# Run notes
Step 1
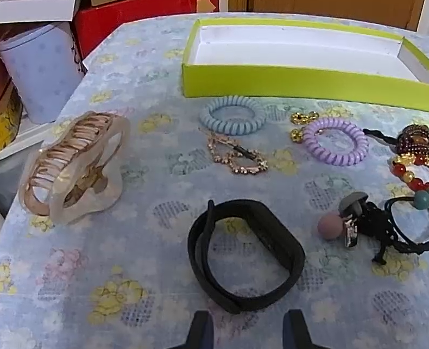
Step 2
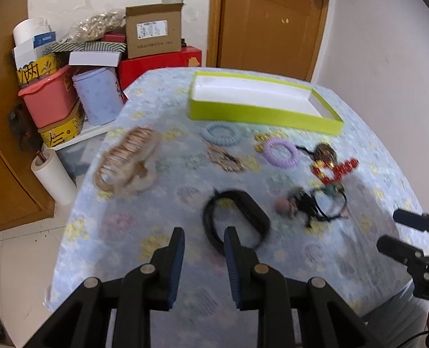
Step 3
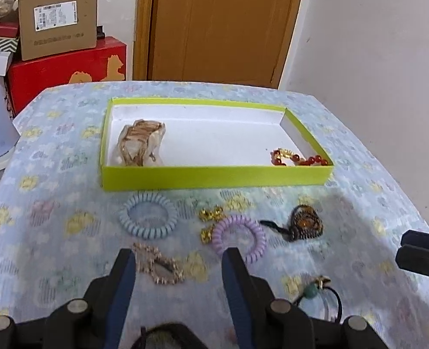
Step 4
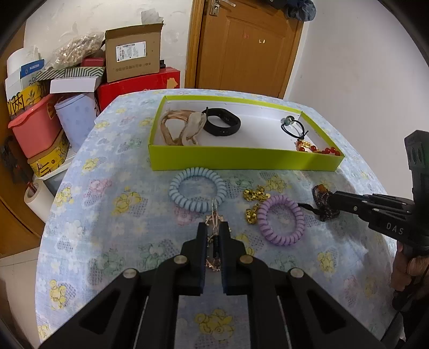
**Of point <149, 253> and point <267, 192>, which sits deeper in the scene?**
Probably point <267, 192>.

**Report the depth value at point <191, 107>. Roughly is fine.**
I'd say 26cm.

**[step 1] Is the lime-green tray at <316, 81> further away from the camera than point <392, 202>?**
Yes.

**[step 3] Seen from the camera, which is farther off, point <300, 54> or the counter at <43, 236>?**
point <300, 54>

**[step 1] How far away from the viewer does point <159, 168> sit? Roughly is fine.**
24cm or so.

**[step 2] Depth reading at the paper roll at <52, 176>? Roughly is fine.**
I'd estimate 58cm.

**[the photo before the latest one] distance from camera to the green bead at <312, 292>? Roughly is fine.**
About 20cm from the camera.

